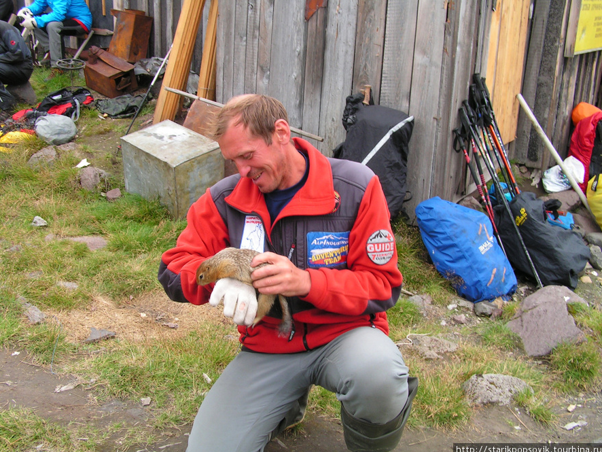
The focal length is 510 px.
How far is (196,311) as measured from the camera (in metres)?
3.80

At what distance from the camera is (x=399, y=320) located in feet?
12.4

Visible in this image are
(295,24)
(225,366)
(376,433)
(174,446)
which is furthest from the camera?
(295,24)

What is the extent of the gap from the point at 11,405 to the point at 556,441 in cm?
286

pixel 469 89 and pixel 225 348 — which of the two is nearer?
pixel 225 348

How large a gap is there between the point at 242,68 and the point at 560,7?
12.6ft

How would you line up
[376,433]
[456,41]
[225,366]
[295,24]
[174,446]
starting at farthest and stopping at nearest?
[295,24]
[456,41]
[225,366]
[174,446]
[376,433]

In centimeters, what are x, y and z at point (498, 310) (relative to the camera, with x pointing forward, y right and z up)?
(403, 156, -67)

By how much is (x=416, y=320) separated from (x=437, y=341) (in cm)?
40

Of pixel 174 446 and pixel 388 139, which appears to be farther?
pixel 388 139

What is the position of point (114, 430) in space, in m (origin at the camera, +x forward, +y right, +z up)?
(2.58, -0.94, -1.03)

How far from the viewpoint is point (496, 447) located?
258cm

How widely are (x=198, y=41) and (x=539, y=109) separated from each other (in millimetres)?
5099

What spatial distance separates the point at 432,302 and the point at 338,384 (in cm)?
225

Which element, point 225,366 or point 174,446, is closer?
point 174,446

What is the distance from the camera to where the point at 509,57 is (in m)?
5.67

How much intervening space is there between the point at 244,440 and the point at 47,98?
22.7ft

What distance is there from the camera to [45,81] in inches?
349

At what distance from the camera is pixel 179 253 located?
7.41 ft

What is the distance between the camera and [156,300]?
393 cm

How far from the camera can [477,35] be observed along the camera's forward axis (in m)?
4.67

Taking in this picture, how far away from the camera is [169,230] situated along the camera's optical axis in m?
4.83

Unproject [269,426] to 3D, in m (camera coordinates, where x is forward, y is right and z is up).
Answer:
(2.18, -0.13, -0.86)
